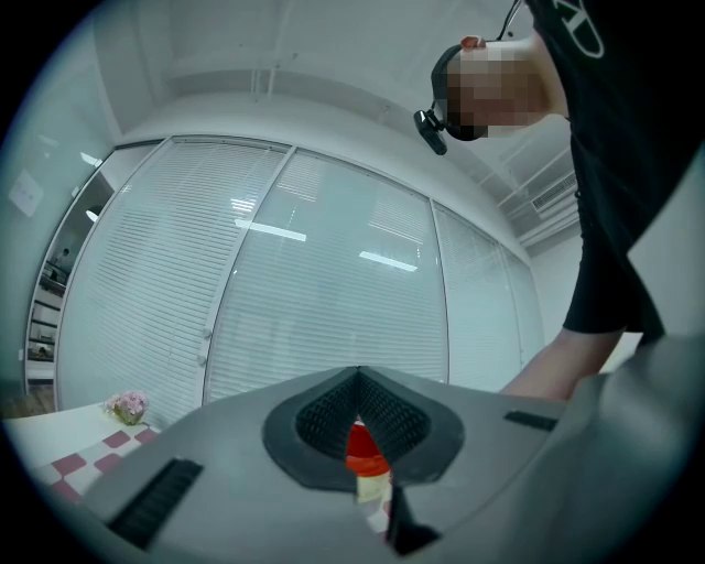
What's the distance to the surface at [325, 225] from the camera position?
It's roughly 30.8in from the lens.
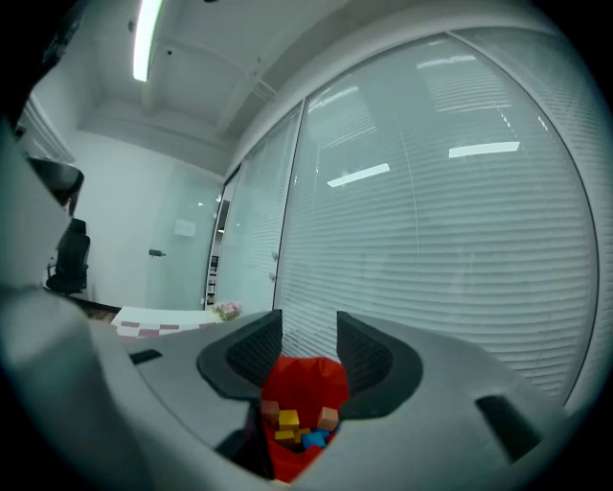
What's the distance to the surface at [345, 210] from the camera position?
It's roughly 18.7in from the lens.
